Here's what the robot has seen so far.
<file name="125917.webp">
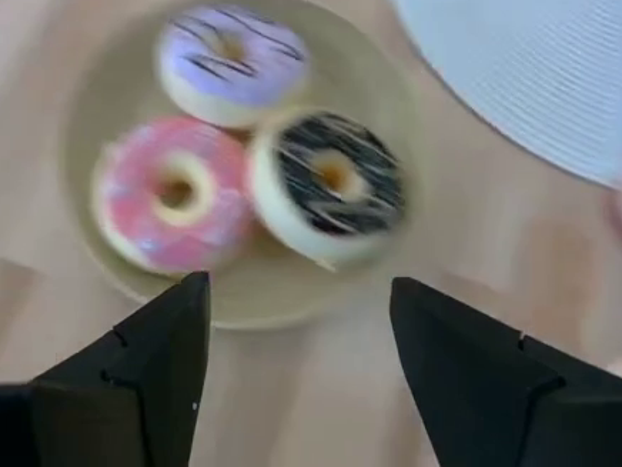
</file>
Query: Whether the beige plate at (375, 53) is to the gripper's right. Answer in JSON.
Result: {"result": true}
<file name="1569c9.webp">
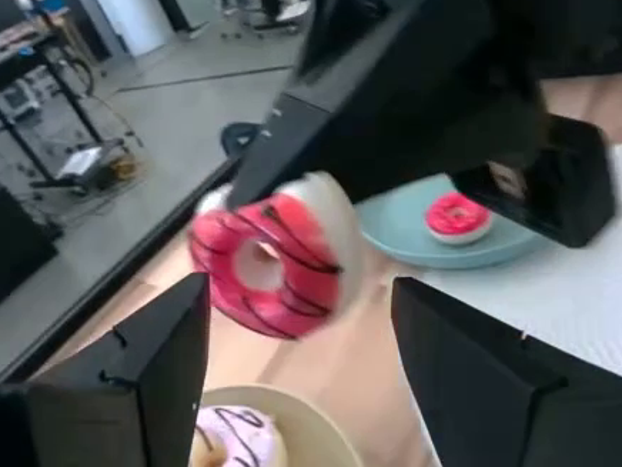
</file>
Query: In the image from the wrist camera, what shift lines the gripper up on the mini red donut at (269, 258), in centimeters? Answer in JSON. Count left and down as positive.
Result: {"left_cm": 0.9, "down_cm": -0.2}
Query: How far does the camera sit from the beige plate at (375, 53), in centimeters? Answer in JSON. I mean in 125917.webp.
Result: {"result_cm": 26.8}
